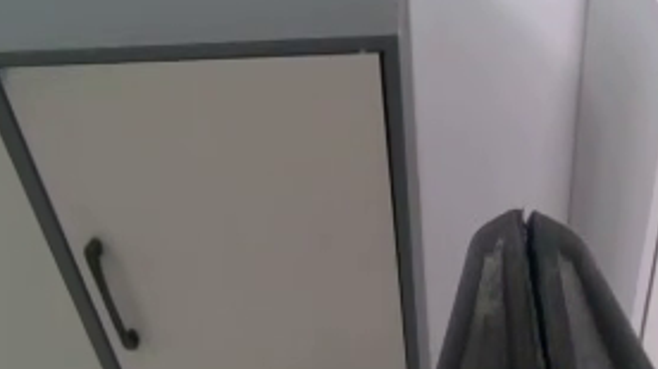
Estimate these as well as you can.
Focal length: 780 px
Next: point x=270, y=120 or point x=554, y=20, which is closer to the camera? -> point x=270, y=120
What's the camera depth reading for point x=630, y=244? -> 59.5 cm
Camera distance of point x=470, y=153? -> 81.7 cm
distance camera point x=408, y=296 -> 58.2 cm
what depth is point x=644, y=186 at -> 55.6 cm
